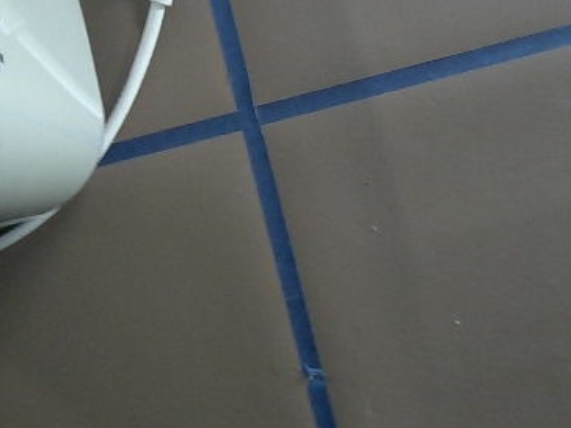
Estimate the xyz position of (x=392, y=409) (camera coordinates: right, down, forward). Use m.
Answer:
(0.054, 0.099, 0.370)

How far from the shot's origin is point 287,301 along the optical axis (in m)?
0.36

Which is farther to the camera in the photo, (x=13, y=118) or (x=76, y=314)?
(x=76, y=314)

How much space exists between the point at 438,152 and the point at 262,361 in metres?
0.14

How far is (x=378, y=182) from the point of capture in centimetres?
36.3

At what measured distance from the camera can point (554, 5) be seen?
36.2 centimetres

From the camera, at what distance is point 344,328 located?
36.6 centimetres

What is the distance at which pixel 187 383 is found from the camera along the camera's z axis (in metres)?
0.36

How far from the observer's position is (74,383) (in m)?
0.36

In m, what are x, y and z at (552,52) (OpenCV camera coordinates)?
(0.134, -0.081, 0.364)

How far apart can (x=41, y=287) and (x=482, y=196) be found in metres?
0.22

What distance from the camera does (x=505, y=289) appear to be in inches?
14.52

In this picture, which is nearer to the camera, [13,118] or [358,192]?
[13,118]

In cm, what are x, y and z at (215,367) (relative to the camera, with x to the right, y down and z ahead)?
(-3.5, 7.6, 36.4)

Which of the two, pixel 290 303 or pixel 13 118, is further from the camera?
pixel 290 303

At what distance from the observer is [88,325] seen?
361 millimetres

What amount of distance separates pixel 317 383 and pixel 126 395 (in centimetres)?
9.5

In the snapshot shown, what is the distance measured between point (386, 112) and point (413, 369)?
0.426 feet

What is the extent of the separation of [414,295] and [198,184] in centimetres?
12.2

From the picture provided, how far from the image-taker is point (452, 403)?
1.217 feet

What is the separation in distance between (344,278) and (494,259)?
7.7 centimetres
